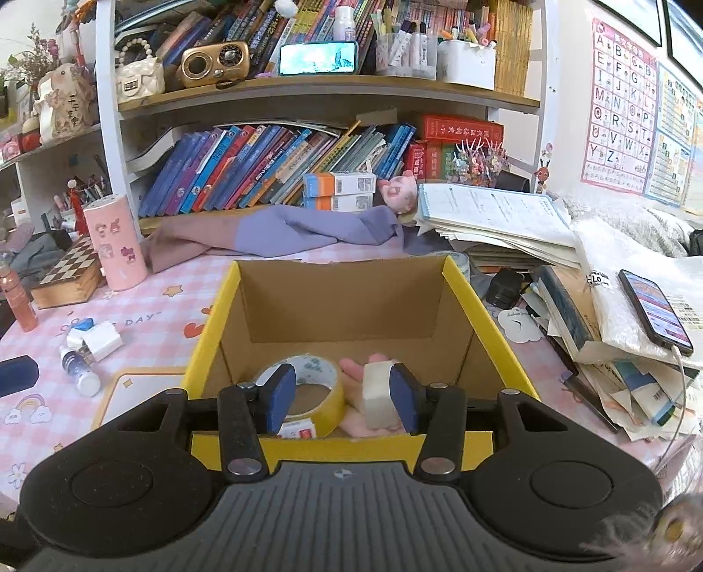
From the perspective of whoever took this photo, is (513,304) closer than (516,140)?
Yes

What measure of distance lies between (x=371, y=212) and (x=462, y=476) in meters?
0.65

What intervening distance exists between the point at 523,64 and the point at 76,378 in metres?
1.01

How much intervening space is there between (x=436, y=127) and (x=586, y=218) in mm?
412

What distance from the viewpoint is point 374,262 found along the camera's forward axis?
35.5 centimetres

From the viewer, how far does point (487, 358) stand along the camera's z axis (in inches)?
10.08

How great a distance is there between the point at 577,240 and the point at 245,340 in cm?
47.8

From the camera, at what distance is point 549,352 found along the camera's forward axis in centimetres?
38.4

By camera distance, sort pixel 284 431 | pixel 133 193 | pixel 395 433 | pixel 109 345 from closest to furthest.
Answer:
1. pixel 284 431
2. pixel 395 433
3. pixel 109 345
4. pixel 133 193

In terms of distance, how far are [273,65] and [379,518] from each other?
0.74 metres

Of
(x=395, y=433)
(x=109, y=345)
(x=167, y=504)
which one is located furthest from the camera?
(x=109, y=345)

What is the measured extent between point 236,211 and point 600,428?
784mm

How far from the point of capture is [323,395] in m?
0.34

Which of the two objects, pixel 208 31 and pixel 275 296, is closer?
pixel 275 296

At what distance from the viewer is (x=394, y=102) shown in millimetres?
717

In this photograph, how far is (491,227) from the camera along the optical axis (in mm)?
467

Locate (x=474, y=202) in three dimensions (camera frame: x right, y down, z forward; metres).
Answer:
(0.246, -0.165, 0.551)

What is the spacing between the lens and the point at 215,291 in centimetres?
51.4

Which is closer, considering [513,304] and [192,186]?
[513,304]

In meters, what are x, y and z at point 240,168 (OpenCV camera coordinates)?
(-0.224, -0.277, 0.676)

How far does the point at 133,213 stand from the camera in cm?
63.6

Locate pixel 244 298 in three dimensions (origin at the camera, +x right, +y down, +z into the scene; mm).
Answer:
(-110, 7, 367)

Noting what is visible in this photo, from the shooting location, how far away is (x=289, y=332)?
399 millimetres
